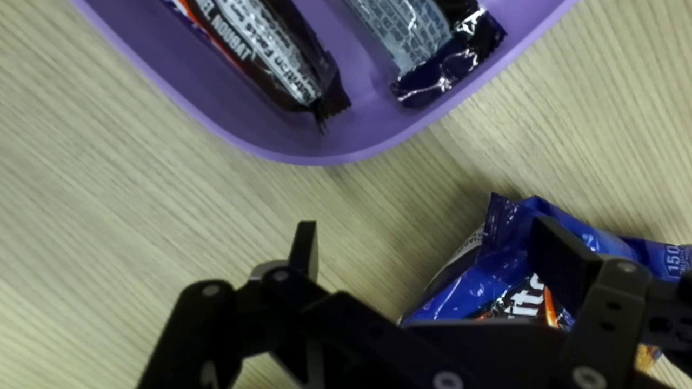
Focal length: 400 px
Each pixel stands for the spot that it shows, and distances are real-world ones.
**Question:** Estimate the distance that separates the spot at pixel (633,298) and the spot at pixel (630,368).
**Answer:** 1.1 inches.

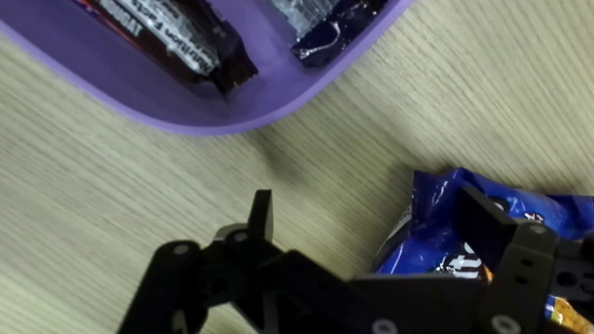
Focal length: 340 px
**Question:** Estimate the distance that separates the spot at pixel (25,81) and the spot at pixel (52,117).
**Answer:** 0.7 inches.

